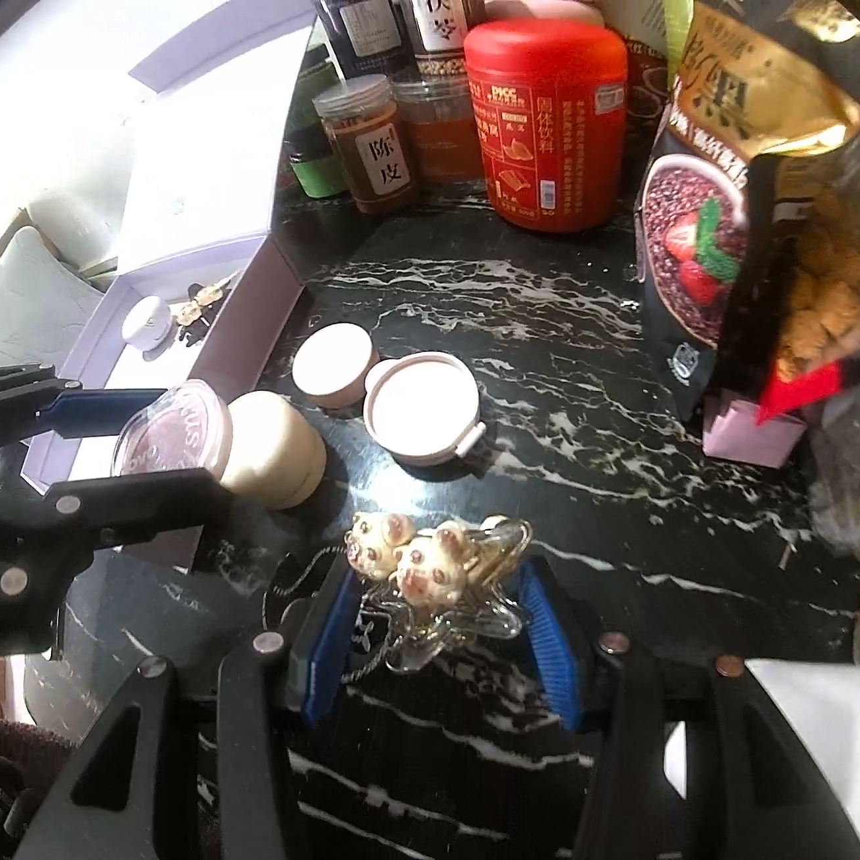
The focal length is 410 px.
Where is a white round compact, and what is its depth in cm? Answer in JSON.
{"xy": [422, 401], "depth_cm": 20.4}
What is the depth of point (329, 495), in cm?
21.7
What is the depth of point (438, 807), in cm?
14.6
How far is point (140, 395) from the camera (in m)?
0.12
